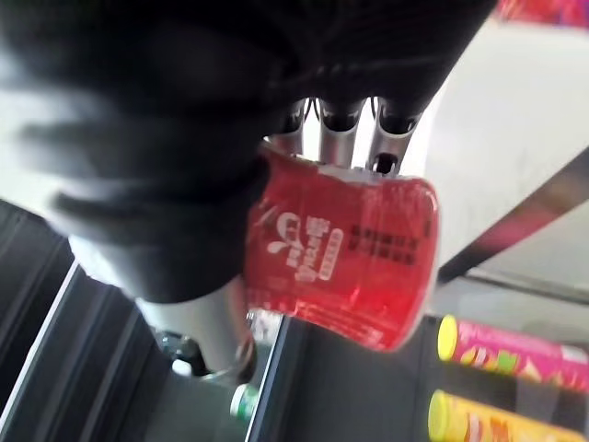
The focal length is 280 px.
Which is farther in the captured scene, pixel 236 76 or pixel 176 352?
pixel 176 352

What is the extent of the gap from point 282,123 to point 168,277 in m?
0.044

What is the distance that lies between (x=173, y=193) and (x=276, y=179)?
4.3 centimetres

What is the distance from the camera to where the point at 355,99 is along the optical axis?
3.24 inches

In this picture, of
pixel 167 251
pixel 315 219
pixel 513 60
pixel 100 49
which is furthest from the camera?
pixel 513 60

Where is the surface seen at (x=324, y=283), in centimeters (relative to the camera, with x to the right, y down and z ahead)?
(1.2, 1.6, 8.8)

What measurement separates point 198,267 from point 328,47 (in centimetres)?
5.5

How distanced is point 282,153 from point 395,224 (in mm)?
46

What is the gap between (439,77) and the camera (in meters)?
0.077

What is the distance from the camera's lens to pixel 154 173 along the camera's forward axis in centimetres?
4.9

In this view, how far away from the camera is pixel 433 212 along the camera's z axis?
3.53 inches

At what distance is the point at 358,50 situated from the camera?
0.202 feet

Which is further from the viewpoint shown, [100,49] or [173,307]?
[173,307]

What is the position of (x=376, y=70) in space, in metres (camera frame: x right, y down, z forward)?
(0.022, -0.040, 0.069)

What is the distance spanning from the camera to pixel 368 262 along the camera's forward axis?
8.7 cm

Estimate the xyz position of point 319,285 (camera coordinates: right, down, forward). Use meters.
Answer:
(0.010, 0.017, 0.088)

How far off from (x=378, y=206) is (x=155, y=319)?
2.84 inches

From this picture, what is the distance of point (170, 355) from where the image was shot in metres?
0.076

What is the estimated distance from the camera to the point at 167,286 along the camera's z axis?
0.063 m

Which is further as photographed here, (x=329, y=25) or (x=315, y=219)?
(x=315, y=219)

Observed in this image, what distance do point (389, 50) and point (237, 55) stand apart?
0.038 m

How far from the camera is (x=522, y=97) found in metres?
0.234

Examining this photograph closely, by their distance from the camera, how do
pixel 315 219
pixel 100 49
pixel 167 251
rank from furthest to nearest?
pixel 315 219 > pixel 167 251 > pixel 100 49
